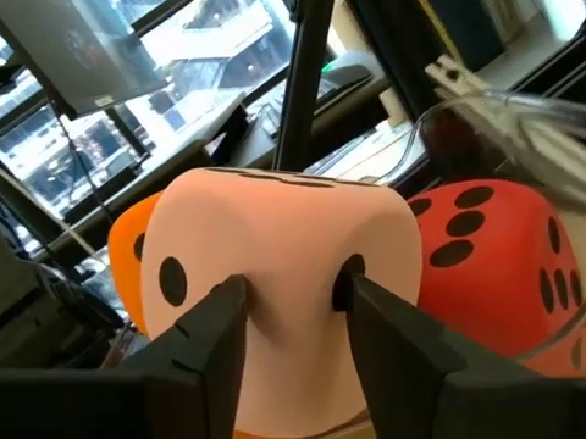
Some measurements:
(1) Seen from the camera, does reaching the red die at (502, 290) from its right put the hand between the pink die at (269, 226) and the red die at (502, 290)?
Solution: no
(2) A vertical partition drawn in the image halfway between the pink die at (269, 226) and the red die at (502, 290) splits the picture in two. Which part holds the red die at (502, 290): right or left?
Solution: right
